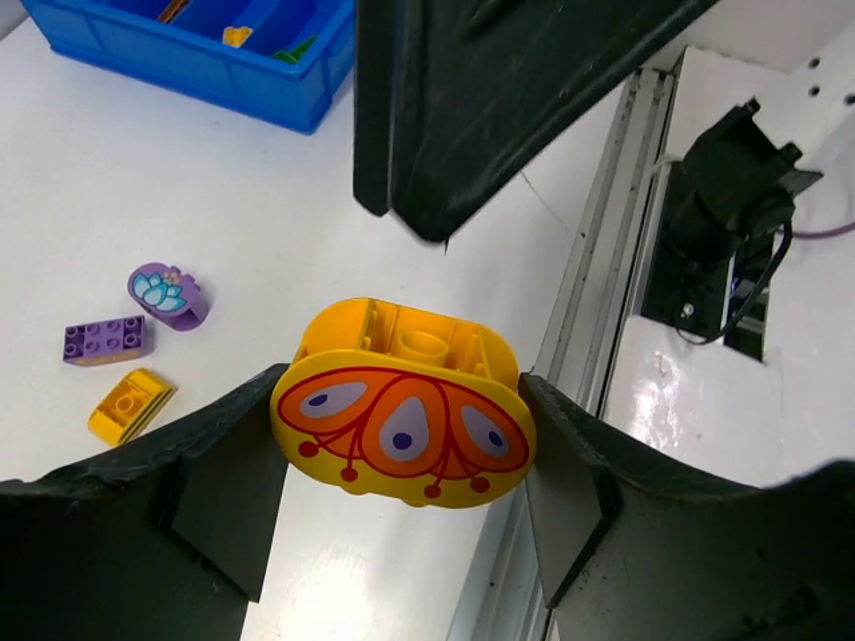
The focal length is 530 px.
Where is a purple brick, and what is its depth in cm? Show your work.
Location: (108, 341)
Opposite edges: (64, 349), (144, 335)
Size in the image = √((144 − 64)² + (349 − 335)²) = 81 px
Actual size ≈ 6.3 cm
Depth = focal length × actual size ÷ size in the image = 530 × 6.3 ÷ 81 = 41.2 cm
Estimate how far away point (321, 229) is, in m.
0.51
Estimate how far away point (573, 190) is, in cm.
54.4
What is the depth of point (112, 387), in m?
0.43
